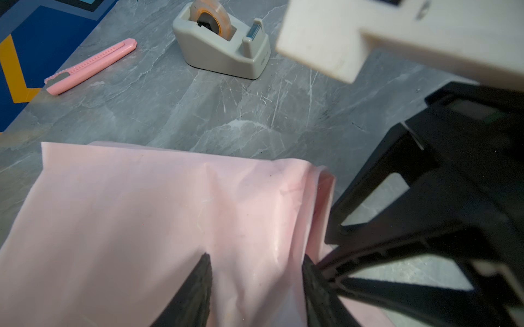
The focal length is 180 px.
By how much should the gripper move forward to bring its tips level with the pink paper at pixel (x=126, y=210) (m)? About 0.03 metres
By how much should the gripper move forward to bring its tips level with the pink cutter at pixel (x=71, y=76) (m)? About 0.24 metres
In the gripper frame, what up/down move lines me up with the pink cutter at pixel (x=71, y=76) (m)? Up by 0.07 metres
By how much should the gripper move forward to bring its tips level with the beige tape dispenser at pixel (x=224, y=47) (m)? About 0.19 metres
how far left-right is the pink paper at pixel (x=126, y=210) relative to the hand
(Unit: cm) Left by 8 centimetres
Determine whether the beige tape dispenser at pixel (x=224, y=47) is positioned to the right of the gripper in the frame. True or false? False
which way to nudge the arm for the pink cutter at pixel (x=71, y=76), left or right Left
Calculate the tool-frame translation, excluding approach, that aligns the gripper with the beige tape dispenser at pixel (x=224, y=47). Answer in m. Left by 0.03 metres, up by 0.10 metres
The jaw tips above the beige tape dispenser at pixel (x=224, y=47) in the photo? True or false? False
